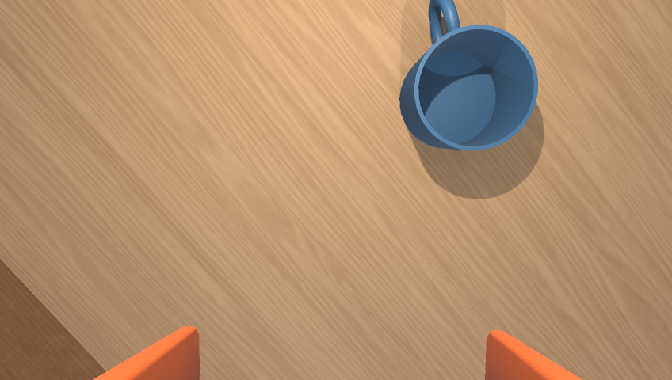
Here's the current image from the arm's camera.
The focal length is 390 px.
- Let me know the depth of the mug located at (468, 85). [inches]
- about 13.8 inches
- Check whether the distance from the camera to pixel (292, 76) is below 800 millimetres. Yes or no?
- yes
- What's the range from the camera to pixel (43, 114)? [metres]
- about 0.365 metres
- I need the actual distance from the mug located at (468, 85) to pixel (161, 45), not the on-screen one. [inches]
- about 10.9 inches
